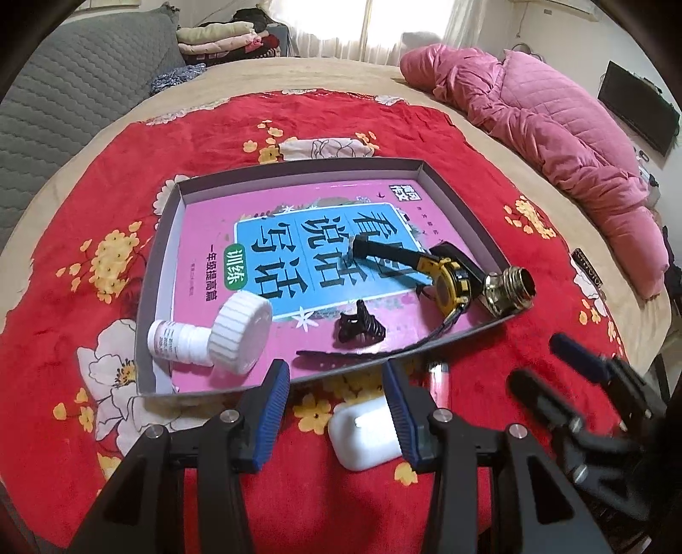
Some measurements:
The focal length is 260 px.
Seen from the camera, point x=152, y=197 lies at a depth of 0.245 m.
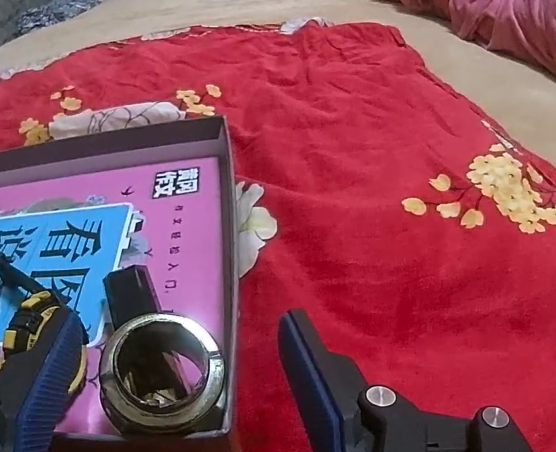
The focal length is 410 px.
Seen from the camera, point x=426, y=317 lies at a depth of 0.184 m.
